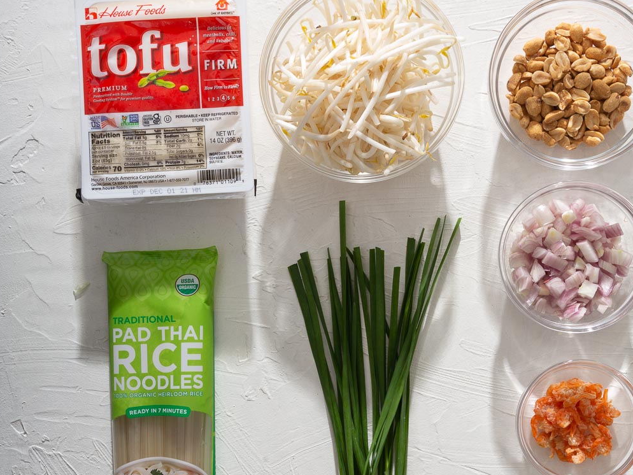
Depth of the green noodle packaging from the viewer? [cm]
59.5 centimetres
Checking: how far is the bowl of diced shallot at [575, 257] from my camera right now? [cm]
58.3 centimetres
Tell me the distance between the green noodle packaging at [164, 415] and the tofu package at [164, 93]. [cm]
21.4 centimetres
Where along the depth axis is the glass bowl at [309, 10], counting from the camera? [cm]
60.2 centimetres
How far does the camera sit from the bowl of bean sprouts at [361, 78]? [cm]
55.0 centimetres
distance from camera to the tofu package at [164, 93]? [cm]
56.9 centimetres
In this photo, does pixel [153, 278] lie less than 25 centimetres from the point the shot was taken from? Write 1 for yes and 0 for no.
0
